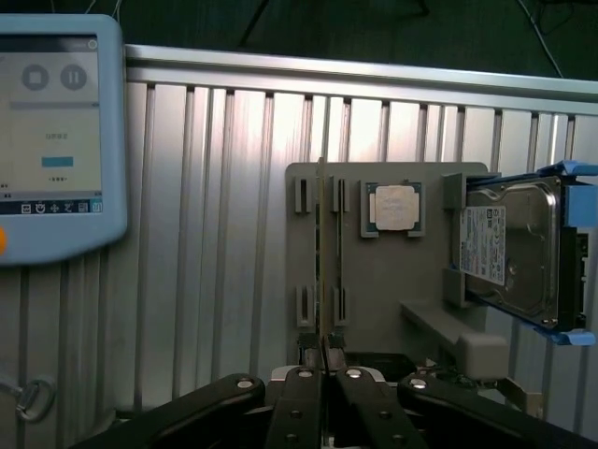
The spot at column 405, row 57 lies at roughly 120.2cm from the camera.
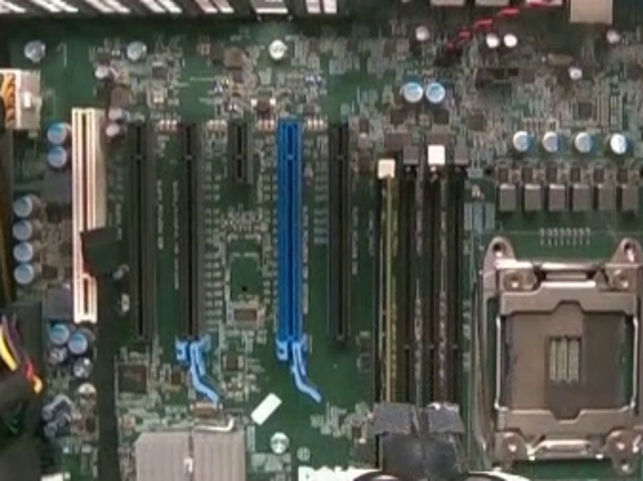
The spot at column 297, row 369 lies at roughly 30.7cm from the camera.
